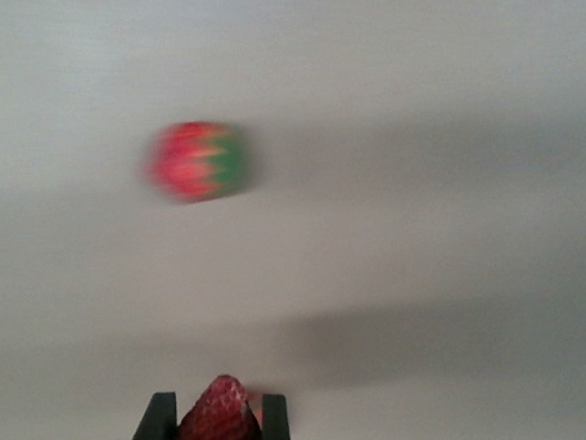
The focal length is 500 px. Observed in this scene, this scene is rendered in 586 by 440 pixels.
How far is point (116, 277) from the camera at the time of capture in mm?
220

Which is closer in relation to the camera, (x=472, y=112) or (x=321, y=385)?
(x=472, y=112)

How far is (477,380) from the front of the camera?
0.747ft

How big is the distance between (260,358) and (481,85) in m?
0.147

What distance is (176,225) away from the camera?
8.39 inches

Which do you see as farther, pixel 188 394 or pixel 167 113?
pixel 188 394

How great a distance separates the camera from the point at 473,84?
0.647ft

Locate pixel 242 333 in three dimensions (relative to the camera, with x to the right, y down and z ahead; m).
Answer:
(-0.023, 0.052, 0.224)

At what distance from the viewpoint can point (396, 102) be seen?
0.199 meters

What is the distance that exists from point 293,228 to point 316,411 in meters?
0.090

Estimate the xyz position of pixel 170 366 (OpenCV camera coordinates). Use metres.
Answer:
(-0.058, 0.069, 0.230)

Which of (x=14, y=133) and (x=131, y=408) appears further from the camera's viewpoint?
(x=131, y=408)

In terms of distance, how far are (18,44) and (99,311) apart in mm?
120

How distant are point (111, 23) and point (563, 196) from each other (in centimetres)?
19.2

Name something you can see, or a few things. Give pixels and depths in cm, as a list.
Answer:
- red strawberry (217, 439): 13.1 cm

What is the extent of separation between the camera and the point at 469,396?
0.754 feet

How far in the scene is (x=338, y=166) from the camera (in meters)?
0.206

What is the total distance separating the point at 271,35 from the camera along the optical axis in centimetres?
19.4
